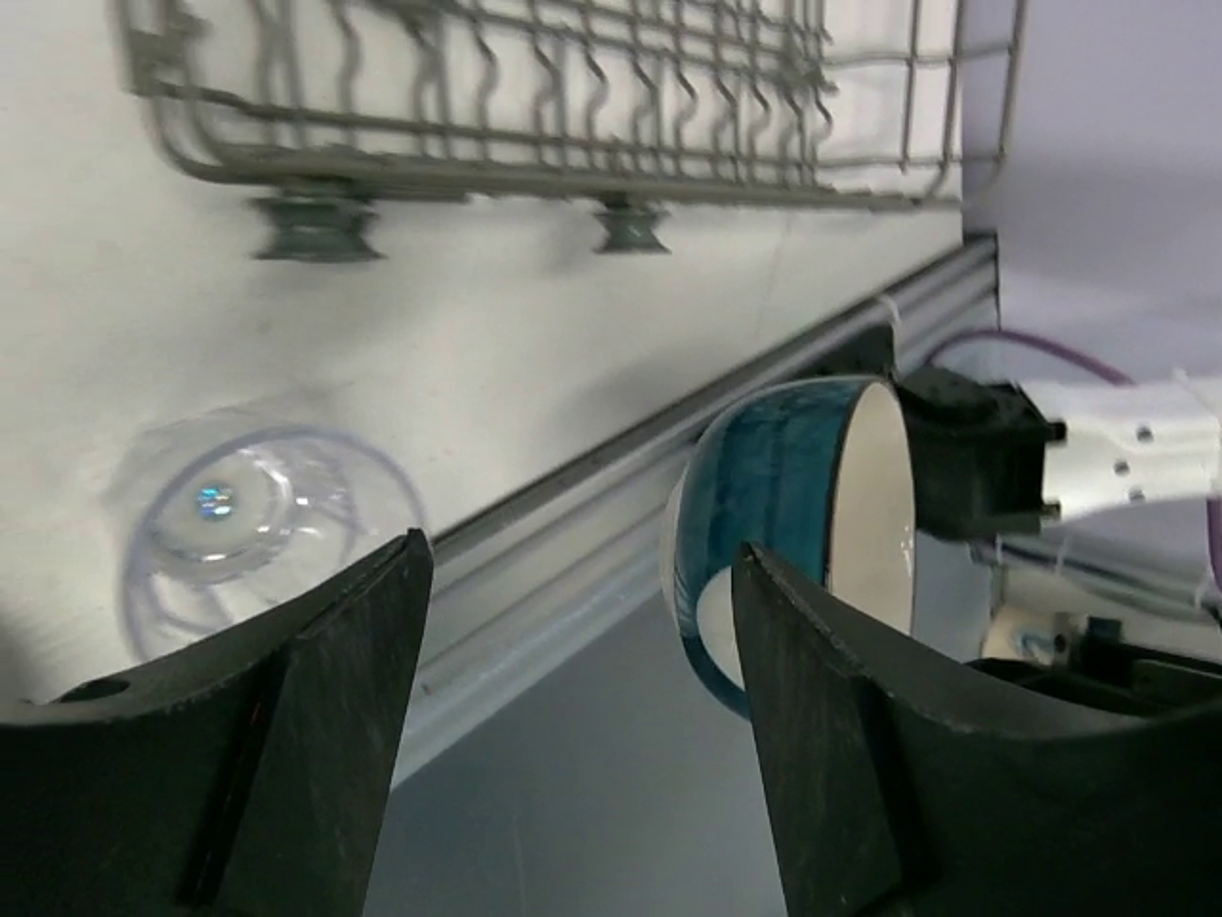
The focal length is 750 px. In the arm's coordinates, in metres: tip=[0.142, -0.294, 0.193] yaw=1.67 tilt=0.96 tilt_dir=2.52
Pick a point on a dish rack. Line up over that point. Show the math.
Dish rack: at (638, 106)
Going straight down, the gripper lands at: (262, 429)
Offset right in the image ≈ 0.182 m
Offset up in the image ≈ 0.141 m
Image right, in the arm's axes = (cos(yaw), sin(yaw)) = (cos(1.67), sin(1.67)) = (-0.099, 0.995)
Image up, in the arm's axes = (-sin(yaw), cos(yaw)) = (-0.995, -0.099)
Move = offset right × image right + offset up × image up = 0.182 × (-0.099, 0.995) + 0.141 × (-0.995, -0.099) = (-0.158, 0.167) m
New position = tip + move = (0.142, -0.294) + (-0.158, 0.167) = (-0.016, -0.127) m
Distance to move = √((-0.158)² + 0.167²) = 0.230 m
Lined up already (within 0.02 m)? 0.230 ≥ 0.02, so no
